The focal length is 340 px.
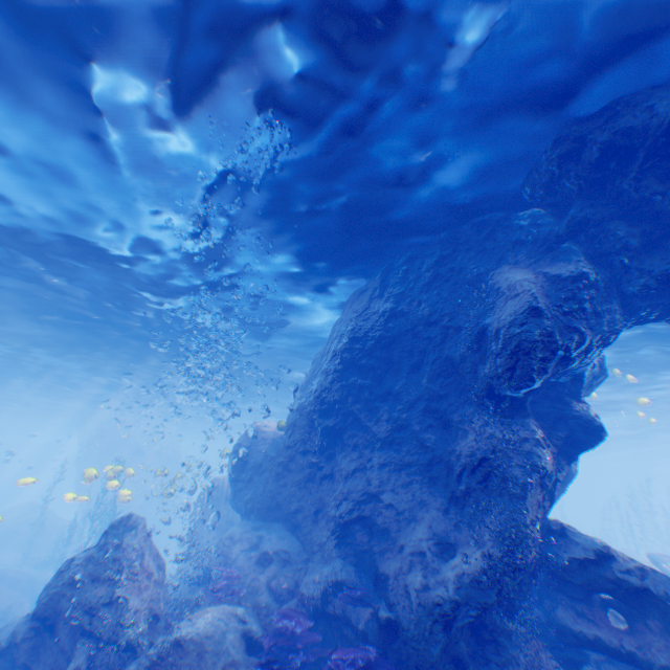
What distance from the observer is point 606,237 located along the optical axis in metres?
7.26

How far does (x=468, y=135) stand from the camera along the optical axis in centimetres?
693

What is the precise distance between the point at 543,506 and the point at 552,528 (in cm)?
44

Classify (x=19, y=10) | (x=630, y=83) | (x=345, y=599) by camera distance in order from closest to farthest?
(x=19, y=10), (x=630, y=83), (x=345, y=599)

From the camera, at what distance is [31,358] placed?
2092cm

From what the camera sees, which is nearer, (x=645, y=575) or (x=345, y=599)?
(x=645, y=575)

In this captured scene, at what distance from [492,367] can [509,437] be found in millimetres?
1628

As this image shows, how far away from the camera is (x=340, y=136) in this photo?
7051 millimetres

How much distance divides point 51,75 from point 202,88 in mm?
2752

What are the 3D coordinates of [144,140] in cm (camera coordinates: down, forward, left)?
(-423, 730, 414)

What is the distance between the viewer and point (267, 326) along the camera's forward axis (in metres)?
15.5

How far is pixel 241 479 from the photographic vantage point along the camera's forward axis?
13102 millimetres

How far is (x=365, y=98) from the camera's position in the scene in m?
6.36

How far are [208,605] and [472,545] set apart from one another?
6.54 m

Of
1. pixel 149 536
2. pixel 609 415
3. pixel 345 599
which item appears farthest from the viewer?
pixel 609 415

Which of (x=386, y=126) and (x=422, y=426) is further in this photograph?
(x=422, y=426)

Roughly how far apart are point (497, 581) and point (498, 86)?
358 inches

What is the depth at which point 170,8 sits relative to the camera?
5254mm

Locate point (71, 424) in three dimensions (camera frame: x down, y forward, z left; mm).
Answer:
(12149, 45469, 35736)

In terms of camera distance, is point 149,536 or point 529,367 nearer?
point 529,367

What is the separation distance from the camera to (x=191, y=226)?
381 inches

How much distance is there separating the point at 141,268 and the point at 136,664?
1060 centimetres

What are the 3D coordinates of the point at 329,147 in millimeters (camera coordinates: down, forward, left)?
(-4082, 7277, 125)
